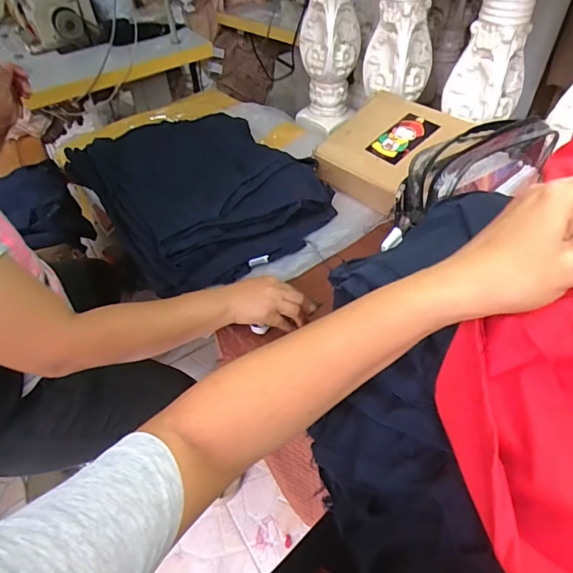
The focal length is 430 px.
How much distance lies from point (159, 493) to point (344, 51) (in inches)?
41.14

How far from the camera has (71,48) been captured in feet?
4.186

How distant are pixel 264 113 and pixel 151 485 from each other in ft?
3.428

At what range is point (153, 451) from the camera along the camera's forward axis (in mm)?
283

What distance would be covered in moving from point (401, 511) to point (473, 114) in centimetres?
71.9

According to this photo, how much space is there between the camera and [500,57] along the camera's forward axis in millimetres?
741

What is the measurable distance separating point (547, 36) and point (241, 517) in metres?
1.517

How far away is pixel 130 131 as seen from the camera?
1.058 m

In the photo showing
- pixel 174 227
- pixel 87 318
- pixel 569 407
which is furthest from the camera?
pixel 174 227

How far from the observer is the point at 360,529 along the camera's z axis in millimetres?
427

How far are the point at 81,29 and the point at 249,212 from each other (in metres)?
1.003

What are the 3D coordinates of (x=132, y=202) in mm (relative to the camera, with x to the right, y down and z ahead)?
(-273, -150, 767)

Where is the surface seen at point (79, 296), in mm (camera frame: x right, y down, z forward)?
(-502, 23, 1051)

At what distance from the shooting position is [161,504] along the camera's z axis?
264 millimetres

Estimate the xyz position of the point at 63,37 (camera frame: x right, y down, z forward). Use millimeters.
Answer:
(-654, -731, 1268)

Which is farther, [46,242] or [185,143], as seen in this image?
[46,242]

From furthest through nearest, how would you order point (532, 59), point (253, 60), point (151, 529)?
point (253, 60), point (532, 59), point (151, 529)

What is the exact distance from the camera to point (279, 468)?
878 millimetres

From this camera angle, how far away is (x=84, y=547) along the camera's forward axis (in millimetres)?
223

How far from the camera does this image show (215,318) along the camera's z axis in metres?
0.590

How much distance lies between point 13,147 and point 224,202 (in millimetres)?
1063

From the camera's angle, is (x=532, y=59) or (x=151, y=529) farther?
(x=532, y=59)
